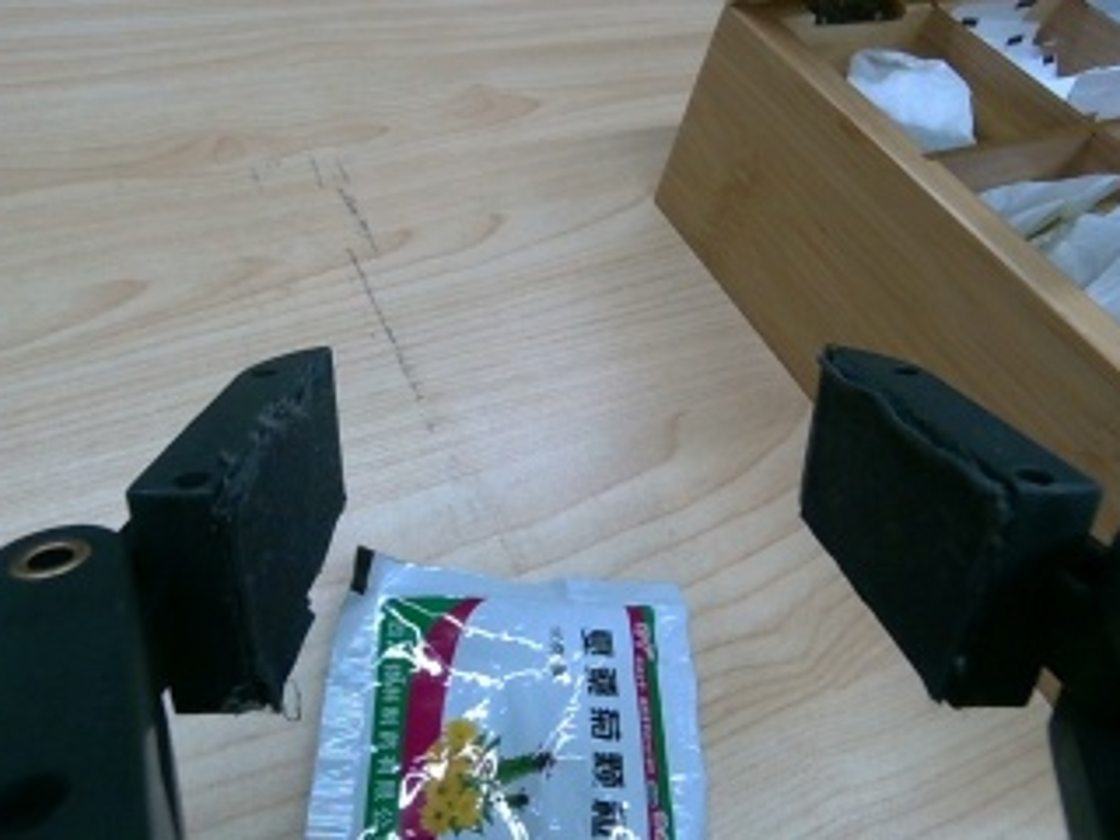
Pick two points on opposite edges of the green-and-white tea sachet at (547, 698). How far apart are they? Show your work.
True span ≈ 8.2 cm
Opposite edges: (323, 698), (694, 698)
Span in the image = 694 - 323 = 371 px
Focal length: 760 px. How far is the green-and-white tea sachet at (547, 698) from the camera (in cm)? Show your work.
Depth = focal length * true span / span in the image = 760 * 8.2 / 371 = 16.8 cm
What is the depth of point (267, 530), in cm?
8.3
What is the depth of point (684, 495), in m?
0.21
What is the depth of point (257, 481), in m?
0.08
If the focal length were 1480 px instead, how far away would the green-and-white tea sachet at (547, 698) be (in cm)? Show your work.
Depth = focal length * true span / span in the image = 1480 * 8.2 / 371 = 32.7 cm
